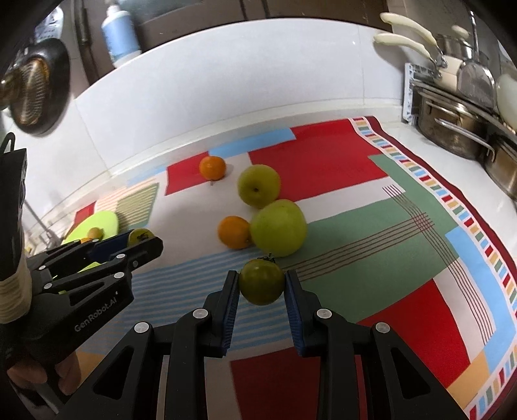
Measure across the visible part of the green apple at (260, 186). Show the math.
True span ≈ 4.7 cm
Edge pixels: (237, 186), (280, 186)
Span in pixels = 280 − 237 = 43 px
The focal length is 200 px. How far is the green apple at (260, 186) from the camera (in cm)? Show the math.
Depth = focal length × true span ÷ span in pixels = 200 × 4.7 ÷ 43 = 21.9 cm
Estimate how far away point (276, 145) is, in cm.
33.2
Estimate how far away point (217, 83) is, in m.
0.29
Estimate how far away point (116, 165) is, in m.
0.33
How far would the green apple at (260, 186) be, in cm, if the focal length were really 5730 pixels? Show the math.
Depth = focal length × true span ÷ span in pixels = 5730 × 4.7 ÷ 43 = 626.3 cm
